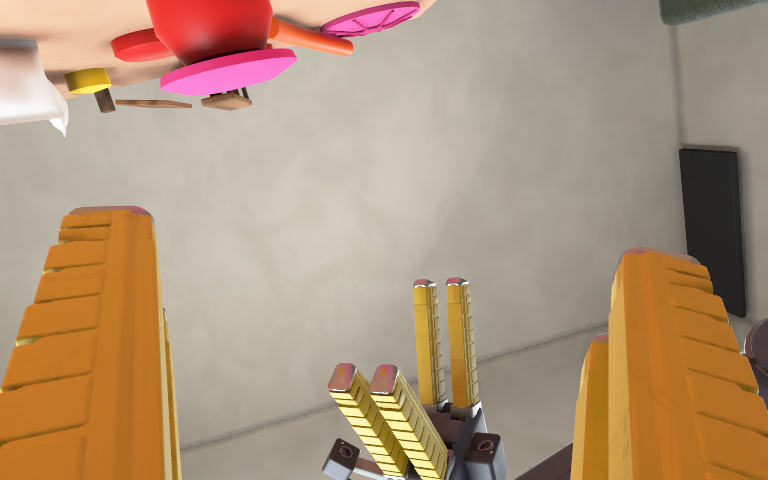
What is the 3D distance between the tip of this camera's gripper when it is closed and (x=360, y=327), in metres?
2.917

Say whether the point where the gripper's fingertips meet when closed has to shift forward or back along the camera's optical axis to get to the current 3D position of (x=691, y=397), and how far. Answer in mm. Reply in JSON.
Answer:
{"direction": "back", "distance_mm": 60}

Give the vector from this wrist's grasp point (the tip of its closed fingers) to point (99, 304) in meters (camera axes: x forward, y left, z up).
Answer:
(-0.053, 0.053, 0.003)

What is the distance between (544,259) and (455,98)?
1.110 m

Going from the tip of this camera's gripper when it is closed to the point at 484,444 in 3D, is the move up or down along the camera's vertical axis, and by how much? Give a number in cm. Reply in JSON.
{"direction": "down", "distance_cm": 13.9}

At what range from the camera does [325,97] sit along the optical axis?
2695 millimetres

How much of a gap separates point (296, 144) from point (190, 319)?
3.752 ft

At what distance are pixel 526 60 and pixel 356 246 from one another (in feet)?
4.586

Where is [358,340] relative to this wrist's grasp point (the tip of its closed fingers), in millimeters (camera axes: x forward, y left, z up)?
(2886, 152, -583)

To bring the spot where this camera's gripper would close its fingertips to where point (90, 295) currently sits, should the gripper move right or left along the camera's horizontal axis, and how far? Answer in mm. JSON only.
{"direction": "left", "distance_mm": 56}

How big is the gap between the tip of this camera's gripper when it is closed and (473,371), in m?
0.299

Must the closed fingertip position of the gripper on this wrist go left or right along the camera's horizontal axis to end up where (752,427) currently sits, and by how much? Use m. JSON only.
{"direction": "right", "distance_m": 0.058}

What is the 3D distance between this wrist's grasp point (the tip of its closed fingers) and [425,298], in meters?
0.288

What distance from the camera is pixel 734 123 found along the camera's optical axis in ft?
8.712

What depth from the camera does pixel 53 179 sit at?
8.478 ft

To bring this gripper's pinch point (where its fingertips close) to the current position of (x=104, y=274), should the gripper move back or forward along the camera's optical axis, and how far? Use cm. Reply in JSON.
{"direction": "back", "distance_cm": 4.4}

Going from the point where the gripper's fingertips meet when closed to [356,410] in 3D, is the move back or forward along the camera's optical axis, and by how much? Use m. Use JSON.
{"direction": "forward", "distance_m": 0.176}

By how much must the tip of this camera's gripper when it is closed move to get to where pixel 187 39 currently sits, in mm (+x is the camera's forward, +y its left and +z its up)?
(378, 203, 221)

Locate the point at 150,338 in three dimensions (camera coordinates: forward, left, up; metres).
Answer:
(0.089, 0.041, -0.017)

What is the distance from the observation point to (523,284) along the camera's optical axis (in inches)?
122.59
